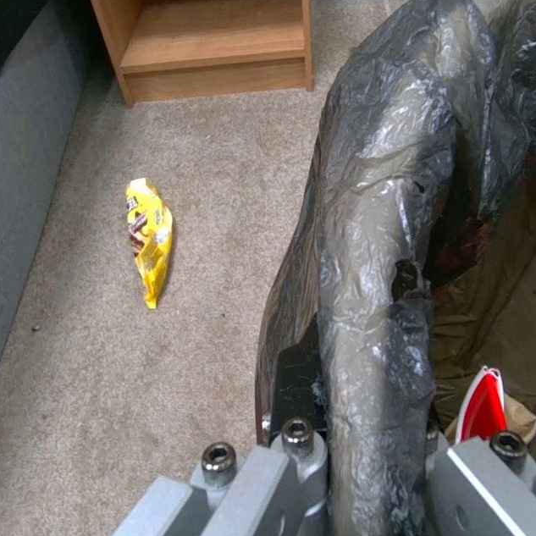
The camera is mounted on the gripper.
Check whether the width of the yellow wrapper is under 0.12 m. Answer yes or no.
yes

